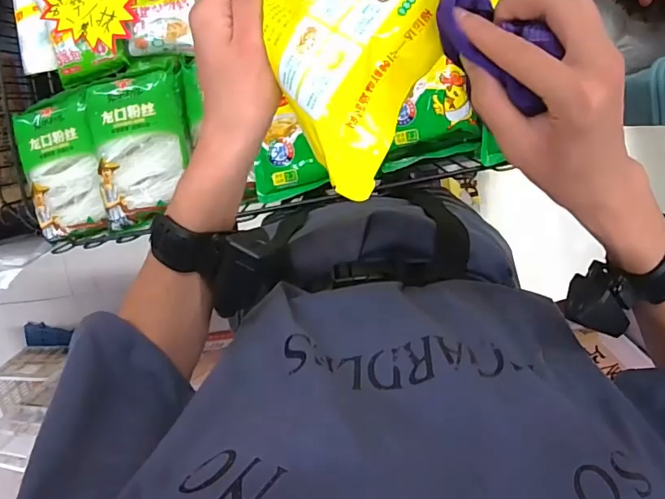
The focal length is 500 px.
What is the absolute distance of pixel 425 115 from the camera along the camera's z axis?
0.609m

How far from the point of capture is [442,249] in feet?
1.423

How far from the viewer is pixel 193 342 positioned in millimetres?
400

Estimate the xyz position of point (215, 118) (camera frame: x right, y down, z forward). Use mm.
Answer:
(-76, -85, 312)

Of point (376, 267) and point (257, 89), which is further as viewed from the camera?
point (376, 267)

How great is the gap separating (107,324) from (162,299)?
0.047 m

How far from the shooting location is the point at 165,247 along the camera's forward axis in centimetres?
35.1

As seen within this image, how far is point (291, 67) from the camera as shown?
0.278 m

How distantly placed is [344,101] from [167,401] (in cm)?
26.1

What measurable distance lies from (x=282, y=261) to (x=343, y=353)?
0.145 m

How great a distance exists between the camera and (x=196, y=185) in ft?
1.090

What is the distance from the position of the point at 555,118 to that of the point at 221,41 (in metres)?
0.206

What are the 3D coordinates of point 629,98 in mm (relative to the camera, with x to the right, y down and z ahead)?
(762, -341, 1052)

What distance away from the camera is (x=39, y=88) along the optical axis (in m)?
0.708

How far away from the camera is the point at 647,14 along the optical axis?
1.150 m

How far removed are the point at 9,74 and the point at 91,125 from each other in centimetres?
30.5

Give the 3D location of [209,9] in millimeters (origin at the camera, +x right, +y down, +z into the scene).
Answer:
(-76, -153, 286)

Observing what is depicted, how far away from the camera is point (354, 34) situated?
0.263 metres

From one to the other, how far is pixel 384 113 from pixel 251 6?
0.110 m
